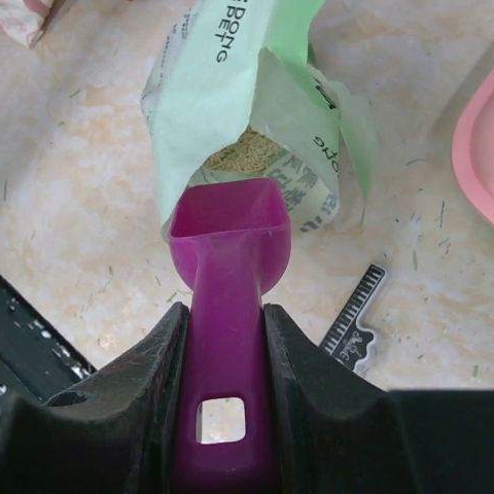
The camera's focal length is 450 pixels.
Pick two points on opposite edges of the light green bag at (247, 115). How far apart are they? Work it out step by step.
Physical size ≈ 16.2 cm
Edges: (144, 115), (372, 115)
Size in the image = 372 − 144 = 228 px
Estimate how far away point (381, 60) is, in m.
0.440
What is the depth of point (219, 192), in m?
0.226
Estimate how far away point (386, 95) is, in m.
0.433
